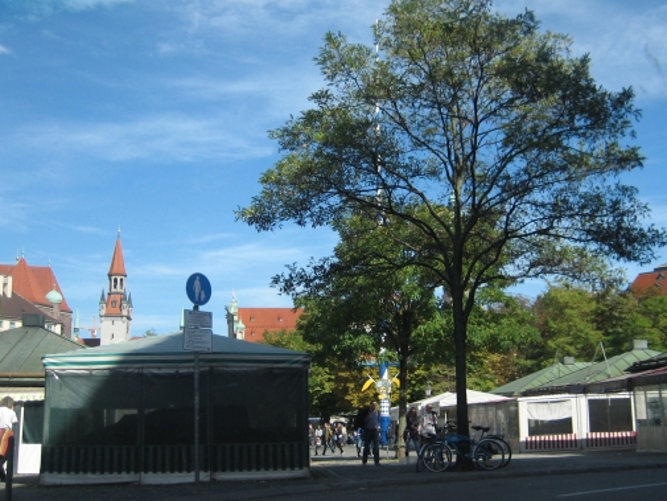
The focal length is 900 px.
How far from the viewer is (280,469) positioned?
18.0m

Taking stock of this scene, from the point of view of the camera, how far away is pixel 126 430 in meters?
17.6

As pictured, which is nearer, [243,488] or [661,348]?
[243,488]

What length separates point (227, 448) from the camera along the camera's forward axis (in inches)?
696

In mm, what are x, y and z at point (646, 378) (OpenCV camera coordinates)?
(9649, 3945, 27864)

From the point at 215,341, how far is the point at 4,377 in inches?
320

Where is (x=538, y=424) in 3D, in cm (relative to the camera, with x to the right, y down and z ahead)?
(792, 674, 3503)

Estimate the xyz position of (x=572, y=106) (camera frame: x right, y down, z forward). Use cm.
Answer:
(514, -309, 1928)

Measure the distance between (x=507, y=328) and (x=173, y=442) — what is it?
15.7 meters

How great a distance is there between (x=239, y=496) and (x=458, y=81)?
995 cm

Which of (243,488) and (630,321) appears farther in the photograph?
(630,321)

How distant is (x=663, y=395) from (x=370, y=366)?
10.3m

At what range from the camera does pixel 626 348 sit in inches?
2864

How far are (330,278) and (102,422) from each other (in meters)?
6.99

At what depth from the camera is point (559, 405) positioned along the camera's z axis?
34759mm

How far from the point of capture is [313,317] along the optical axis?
31.9 meters

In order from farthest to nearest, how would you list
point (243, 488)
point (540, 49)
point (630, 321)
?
point (630, 321), point (540, 49), point (243, 488)

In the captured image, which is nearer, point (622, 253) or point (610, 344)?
point (622, 253)

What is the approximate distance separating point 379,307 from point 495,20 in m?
12.7

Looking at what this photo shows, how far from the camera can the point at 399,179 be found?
821 inches

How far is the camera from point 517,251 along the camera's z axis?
2217cm

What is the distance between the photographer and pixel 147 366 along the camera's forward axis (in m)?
17.7

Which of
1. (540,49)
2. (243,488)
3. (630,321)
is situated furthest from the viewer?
(630,321)
